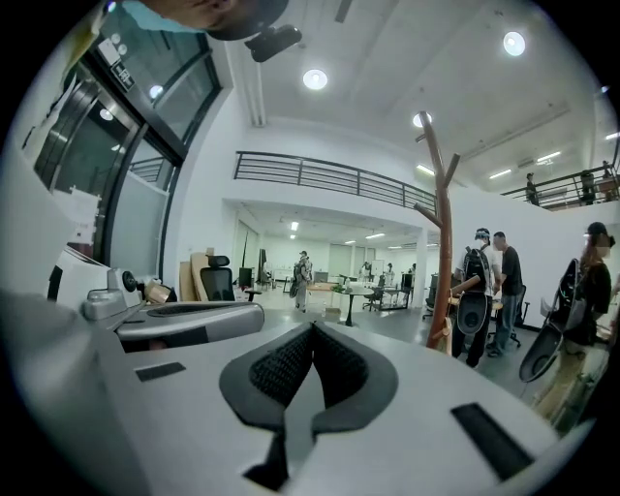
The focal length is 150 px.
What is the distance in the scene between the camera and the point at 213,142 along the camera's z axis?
2.21m

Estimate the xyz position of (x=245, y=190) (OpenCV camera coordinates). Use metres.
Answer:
(-1.609, -1.400, 3.219)

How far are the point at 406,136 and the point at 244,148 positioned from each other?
197.67 inches

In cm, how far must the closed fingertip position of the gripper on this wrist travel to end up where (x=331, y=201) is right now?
365.1

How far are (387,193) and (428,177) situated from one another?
2427mm

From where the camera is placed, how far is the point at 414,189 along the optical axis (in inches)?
163.23

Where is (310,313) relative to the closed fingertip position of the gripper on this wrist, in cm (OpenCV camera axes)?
(-4.4, 156.7, 337.7)

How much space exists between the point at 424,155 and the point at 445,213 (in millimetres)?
6123

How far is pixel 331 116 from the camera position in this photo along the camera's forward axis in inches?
137.77

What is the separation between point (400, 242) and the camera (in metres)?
5.13

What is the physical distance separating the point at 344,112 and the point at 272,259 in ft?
18.26

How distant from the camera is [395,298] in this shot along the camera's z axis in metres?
4.17

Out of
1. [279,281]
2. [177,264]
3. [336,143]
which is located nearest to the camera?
[177,264]

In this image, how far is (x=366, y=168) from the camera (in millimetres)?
3923

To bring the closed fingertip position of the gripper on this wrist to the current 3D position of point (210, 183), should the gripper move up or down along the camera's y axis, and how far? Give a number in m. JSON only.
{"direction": "up", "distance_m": 1.375}

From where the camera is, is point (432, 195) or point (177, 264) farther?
point (432, 195)

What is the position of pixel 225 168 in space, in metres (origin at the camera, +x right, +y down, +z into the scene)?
(-2.081, -1.921, 2.946)

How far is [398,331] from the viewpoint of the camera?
2.42m

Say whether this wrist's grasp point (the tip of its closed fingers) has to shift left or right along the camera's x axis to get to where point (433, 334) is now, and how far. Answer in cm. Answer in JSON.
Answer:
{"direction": "right", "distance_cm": 33.7}

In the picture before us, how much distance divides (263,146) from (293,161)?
1.03 m

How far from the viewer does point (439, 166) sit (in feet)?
1.06

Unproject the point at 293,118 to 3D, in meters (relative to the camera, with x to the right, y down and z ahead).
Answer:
(-0.592, -3.955, 3.590)

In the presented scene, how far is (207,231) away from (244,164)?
2.01 meters

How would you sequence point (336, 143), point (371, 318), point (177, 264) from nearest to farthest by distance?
point (177, 264) < point (371, 318) < point (336, 143)

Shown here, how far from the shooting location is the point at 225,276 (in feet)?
5.93

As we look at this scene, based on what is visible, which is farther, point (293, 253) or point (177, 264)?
point (293, 253)

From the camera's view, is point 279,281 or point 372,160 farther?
point 279,281
